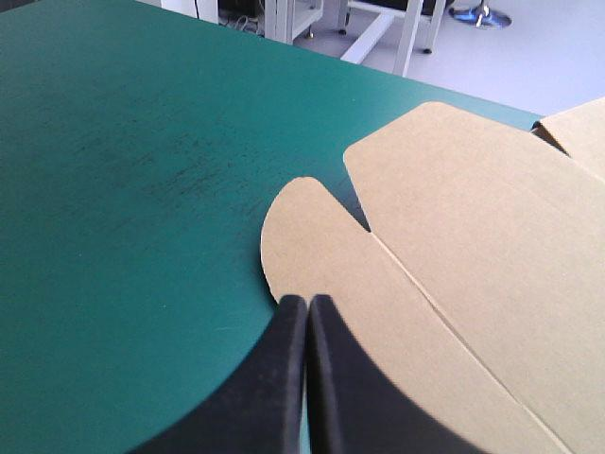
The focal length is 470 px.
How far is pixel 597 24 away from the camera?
9.728ft

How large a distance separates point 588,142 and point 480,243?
0.513 feet

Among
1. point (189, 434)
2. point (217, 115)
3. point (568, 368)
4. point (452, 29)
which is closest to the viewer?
point (189, 434)

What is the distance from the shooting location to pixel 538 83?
2.260 meters

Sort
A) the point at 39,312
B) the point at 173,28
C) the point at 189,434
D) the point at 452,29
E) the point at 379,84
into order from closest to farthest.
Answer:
1. the point at 189,434
2. the point at 39,312
3. the point at 379,84
4. the point at 173,28
5. the point at 452,29

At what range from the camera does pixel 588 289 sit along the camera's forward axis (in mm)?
336

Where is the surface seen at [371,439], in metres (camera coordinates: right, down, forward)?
(0.009, 0.031, 0.062)

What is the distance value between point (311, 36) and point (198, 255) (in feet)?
8.109

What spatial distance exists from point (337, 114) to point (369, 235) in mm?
263

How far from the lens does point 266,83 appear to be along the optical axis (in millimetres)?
664

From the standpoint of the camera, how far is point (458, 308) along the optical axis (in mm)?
343

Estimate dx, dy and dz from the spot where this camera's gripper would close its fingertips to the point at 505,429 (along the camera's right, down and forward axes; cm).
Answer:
(12.3, 10.5, 16.6)

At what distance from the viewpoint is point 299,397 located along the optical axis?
0.077m

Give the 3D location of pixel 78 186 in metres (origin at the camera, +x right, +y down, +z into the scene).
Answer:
(-0.219, -0.018, 0.463)

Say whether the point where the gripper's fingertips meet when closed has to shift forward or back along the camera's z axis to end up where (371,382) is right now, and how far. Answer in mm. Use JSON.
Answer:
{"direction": "back", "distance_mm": 43}

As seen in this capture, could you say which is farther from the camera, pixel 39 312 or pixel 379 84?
pixel 379 84

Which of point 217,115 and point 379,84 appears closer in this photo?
point 217,115

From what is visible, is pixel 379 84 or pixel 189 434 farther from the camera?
pixel 379 84

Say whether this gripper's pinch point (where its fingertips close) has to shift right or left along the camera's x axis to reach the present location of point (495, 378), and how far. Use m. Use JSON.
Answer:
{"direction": "right", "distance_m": 0.126}

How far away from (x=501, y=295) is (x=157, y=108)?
17.64 inches

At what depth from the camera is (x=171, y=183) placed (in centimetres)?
48.0

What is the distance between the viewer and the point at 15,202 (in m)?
0.440

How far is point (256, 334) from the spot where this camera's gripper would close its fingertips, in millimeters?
243

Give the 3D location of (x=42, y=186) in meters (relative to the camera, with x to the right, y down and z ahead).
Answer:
(-0.252, -0.018, 0.459)

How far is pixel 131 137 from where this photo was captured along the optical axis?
535mm

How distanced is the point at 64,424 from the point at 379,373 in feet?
0.937

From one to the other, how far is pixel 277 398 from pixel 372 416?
0.015 meters
